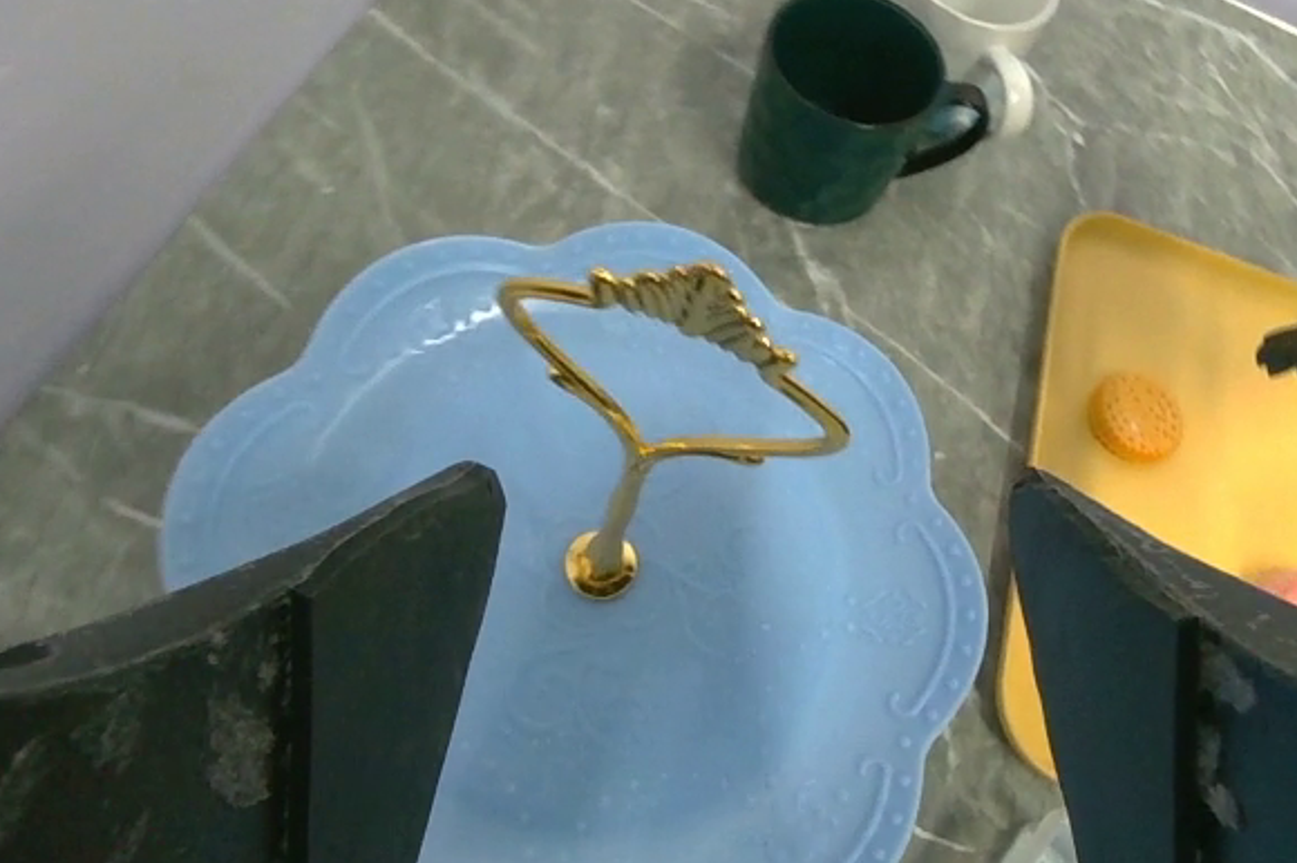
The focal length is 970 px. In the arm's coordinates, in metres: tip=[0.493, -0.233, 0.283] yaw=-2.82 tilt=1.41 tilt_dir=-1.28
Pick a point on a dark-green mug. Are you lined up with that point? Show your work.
Dark-green mug: pixel (853, 65)
Where the gripper would land if lowered vertically: (637, 740)
Gap right in the picture: about 0.079 m
Gap up in the picture: about 0.323 m
Picture right, in the arm's axes = (cos(yaw), sin(yaw)) = (cos(-2.82), sin(-2.82)) = (-0.949, -0.316)
Picture up, in the arm's axes = (-sin(yaw), cos(yaw)) = (0.316, -0.949)
Move = gap right * picture right + gap up * picture up = 0.079 * (-0.949, -0.316) + 0.323 * (0.316, -0.949) = (0.027, -0.331) m
Goal = tip + move = (0.493, -0.233) + (0.027, -0.331) = (0.520, -0.564) m
Length of the move = sqrt(0.027^2 + (-0.331)^2) = 0.332 m
Lined up (within 0.02 m)? 0.332 >= 0.02, so no
